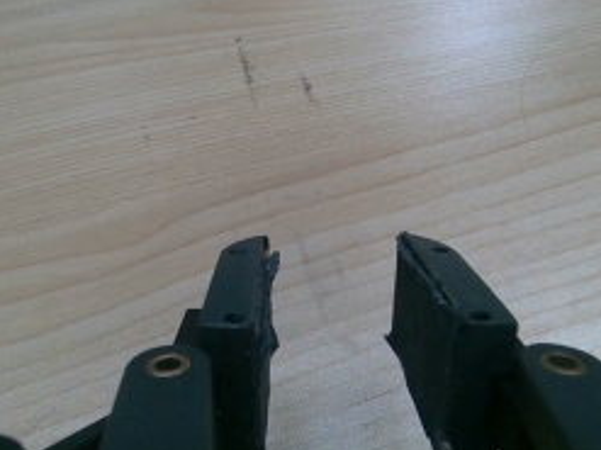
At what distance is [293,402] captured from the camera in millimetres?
143

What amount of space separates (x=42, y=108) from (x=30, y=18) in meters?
0.059

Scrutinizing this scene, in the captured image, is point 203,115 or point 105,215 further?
point 203,115

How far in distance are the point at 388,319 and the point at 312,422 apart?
3.7cm

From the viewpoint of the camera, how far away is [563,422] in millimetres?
60

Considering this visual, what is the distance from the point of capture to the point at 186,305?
0.523 feet

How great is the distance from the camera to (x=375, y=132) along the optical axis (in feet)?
0.642

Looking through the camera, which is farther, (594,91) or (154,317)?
(594,91)

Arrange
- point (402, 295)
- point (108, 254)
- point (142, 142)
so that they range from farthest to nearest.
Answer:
point (142, 142), point (108, 254), point (402, 295)

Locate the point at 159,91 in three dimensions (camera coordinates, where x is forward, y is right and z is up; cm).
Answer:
(21.0, -5.6, 5.3)

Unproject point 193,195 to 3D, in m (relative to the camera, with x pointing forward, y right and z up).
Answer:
(0.182, -0.037, 0.010)

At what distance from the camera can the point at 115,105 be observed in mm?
206

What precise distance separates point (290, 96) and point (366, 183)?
5.0cm

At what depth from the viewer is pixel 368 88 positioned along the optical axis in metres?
0.207

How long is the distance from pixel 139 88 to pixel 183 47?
28 millimetres

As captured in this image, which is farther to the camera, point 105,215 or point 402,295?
point 105,215

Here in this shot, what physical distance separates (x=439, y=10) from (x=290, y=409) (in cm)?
17.8

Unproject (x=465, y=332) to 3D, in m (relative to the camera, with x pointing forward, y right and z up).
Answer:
(0.076, 0.024, -0.015)

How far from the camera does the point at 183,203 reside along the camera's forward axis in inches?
7.11

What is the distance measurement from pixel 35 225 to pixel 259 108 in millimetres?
91

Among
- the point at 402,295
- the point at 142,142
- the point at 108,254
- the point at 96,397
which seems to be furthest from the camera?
the point at 142,142

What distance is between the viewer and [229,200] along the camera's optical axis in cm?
18.1

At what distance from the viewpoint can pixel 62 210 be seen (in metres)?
0.180
